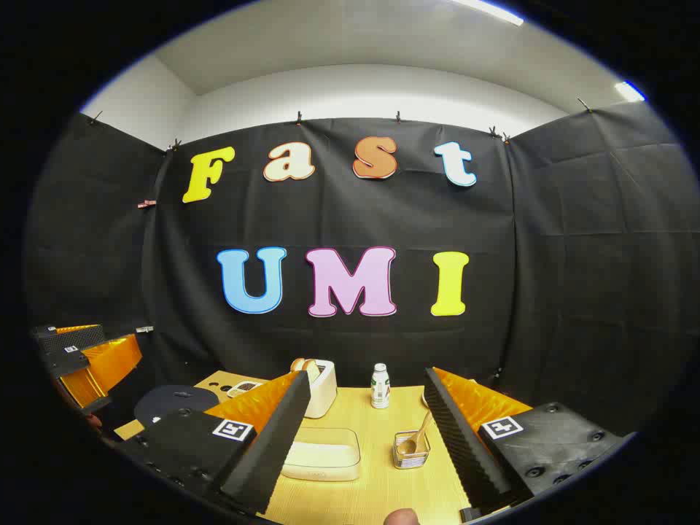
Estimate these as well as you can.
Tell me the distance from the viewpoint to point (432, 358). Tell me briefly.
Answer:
The camera is separated from point (432, 358) by 89.4 cm.
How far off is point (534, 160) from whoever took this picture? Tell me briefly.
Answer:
Point (534, 160) appears at a camera distance of 80.6 cm.
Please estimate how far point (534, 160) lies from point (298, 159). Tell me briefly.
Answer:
Straight-line distance, point (534, 160) to point (298, 159): 119.0 cm.
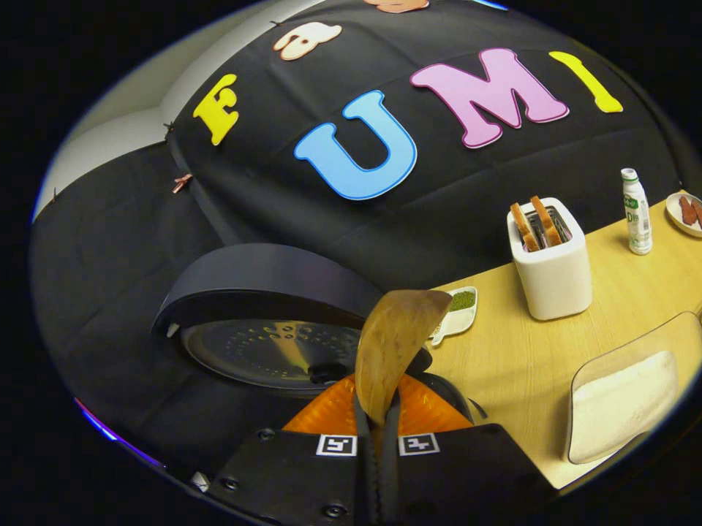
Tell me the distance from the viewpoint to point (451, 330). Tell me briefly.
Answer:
The camera is separated from point (451, 330) by 43.8 cm.
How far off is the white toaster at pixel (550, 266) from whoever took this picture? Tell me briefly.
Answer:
The white toaster at pixel (550, 266) appears at a camera distance of 24.3 cm.
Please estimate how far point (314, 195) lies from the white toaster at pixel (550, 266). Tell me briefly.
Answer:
Straight-line distance, point (314, 195) to the white toaster at pixel (550, 266): 63.8 cm.
